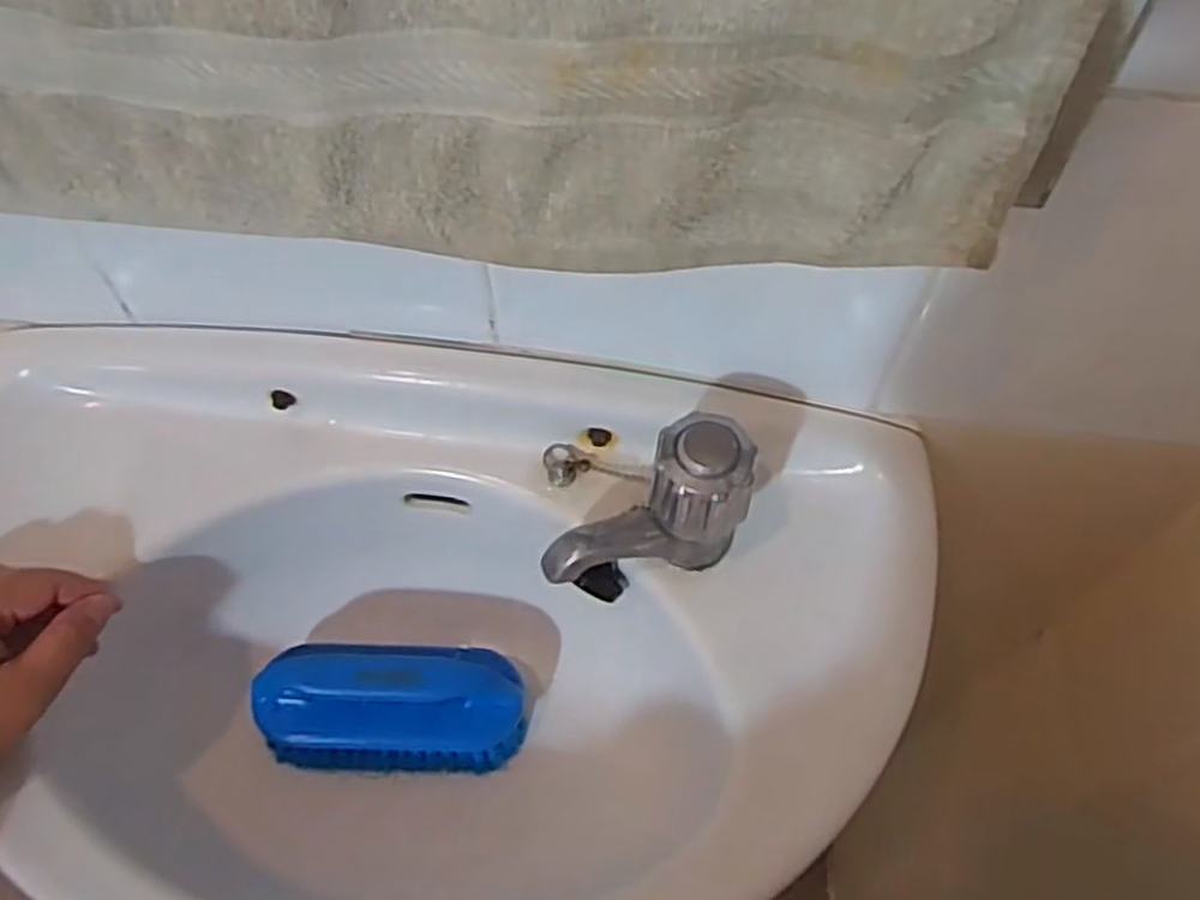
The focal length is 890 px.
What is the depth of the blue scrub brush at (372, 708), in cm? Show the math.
Edge pixels: (250, 704), (526, 711)
Physical span across the line of sight ≈ 15.5 cm
Span in pixels = √((526 − 250)² + (711 − 704)²) = 276 px
Depth = focal length × physical span ÷ span in pixels = 890 × 15.5 ÷ 276 = 50.0 cm
